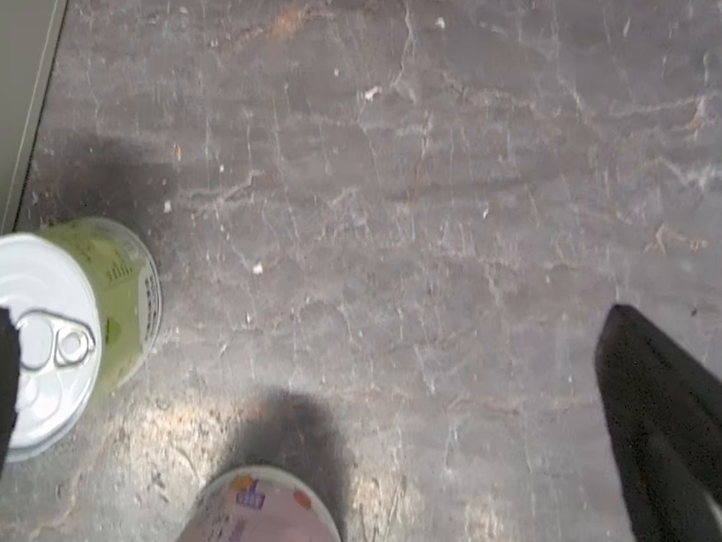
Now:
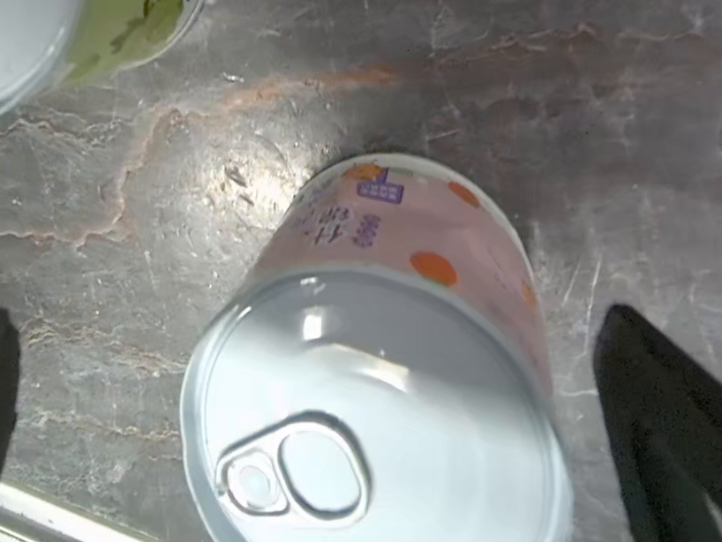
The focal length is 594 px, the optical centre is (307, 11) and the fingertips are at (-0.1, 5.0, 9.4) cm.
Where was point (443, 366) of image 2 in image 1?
out of view
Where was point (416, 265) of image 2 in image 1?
out of view
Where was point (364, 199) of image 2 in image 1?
[239, 506]
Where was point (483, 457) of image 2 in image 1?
out of view
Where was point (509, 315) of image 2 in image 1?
out of view
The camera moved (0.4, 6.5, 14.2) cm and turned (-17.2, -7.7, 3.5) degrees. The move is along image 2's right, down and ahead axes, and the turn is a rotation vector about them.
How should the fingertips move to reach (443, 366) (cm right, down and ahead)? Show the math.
Match in image 1: out of view, so can't triangulate
Depth ~ 10.6 cm
Right of the camera ~ 2.4 cm
Down from the camera ~ 5.9 cm
Offset = (right, down, depth) - fingertips = (2.4, 5.9, 10.6) - (-0.1, 5.0, 9.4) = (2.5, 0.9, 1.2) cm
Would the fingertips close on that exact spot? maybe
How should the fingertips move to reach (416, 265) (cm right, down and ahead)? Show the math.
Match in image 1: out of view, so can't triangulate
Depth ~ 11.2 cm
Right of the camera ~ 2.1 cm
Down from the camera ~ 4.5 cm
Offset = (right, down, depth) - fingertips = (2.1, 4.5, 11.2) - (-0.1, 5.0, 9.4) = (2.2, -0.5, 1.8) cm
Would the fingertips close on that exact spot? no
